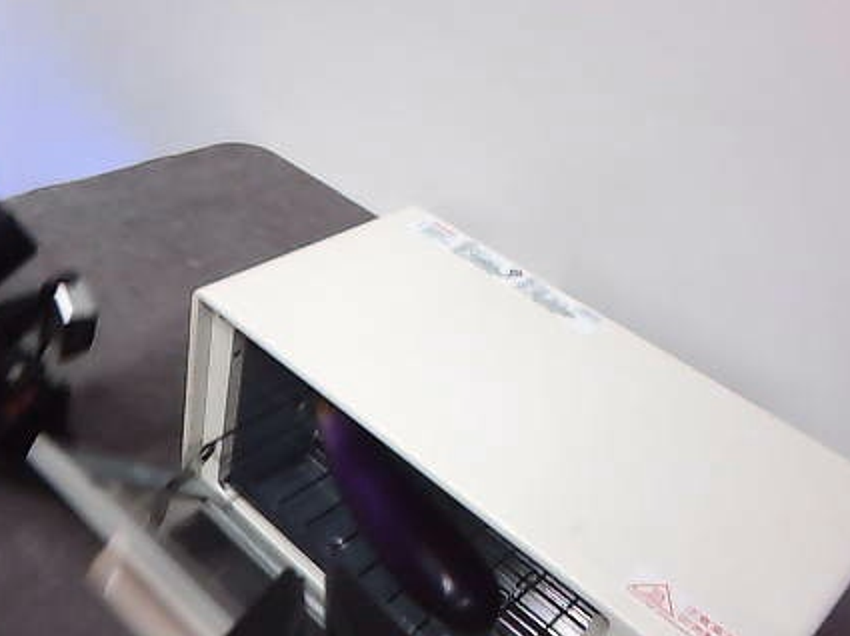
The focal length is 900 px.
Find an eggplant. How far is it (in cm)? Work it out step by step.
Position in the image: (435, 561)
Endpoints: (370, 543), (426, 494)
Span in pixels = sqrt((426 - 370)^2 + (543 - 494)^2) = 74 px
True span ≈ 4.7 cm
Depth = focal length * true span / span in pixels = 900 * 4.7 / 74 = 57.2 cm
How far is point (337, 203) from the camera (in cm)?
106.8
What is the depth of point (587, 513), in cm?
44.1
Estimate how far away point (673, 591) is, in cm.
41.1
